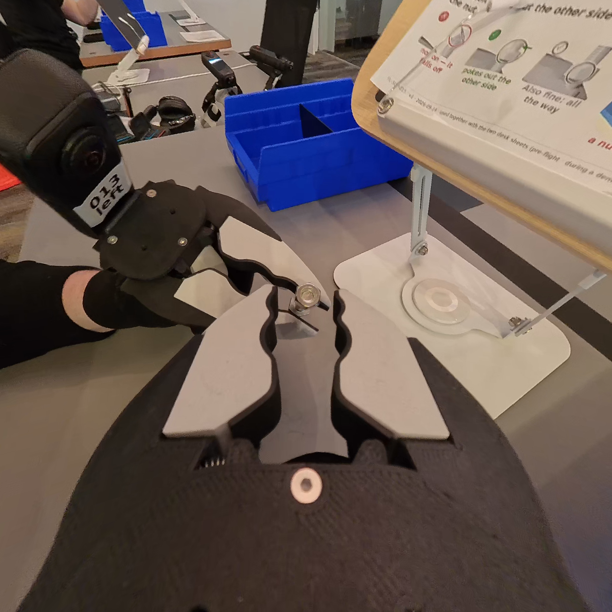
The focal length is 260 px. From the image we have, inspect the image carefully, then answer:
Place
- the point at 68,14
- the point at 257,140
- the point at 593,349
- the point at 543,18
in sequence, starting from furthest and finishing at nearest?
1. the point at 68,14
2. the point at 257,140
3. the point at 593,349
4. the point at 543,18

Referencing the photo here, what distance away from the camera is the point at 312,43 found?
391.2cm

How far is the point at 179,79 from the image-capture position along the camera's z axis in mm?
1121

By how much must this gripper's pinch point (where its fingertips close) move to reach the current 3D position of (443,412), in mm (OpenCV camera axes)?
(36, 36, -77)

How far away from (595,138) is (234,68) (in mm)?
1562

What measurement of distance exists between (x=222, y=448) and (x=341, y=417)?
0.108ft

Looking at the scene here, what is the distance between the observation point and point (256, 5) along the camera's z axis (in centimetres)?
364.1

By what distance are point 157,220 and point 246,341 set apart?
0.128m

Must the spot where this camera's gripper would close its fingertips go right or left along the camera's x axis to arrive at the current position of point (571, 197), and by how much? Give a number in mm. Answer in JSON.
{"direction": "right", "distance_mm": 123}

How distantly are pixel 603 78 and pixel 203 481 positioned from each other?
0.244 meters

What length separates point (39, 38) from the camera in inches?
51.54

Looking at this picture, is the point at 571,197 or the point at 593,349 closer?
the point at 571,197

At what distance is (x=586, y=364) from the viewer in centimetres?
25.6

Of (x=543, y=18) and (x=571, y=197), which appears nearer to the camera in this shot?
(x=571, y=197)

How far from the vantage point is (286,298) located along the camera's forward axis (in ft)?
1.031

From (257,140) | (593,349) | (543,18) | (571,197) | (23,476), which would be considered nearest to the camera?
(571,197)

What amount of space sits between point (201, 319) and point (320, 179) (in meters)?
0.327

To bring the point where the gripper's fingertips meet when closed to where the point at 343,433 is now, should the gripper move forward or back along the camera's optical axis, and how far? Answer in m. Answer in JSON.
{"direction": "back", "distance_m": 0.067}

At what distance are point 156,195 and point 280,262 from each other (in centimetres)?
9.4

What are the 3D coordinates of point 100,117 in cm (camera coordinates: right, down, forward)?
(-8.7, -8.0, 10.8)

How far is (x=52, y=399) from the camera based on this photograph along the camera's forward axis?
9.56 inches

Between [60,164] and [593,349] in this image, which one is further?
[593,349]

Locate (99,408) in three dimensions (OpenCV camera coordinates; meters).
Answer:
(-0.190, 0.095, 0.237)

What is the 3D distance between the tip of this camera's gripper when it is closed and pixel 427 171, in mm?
178

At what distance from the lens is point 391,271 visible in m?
0.330

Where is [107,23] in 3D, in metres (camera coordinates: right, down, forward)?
(-0.934, -1.329, 1.208)

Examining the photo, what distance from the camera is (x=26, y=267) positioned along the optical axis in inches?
9.81
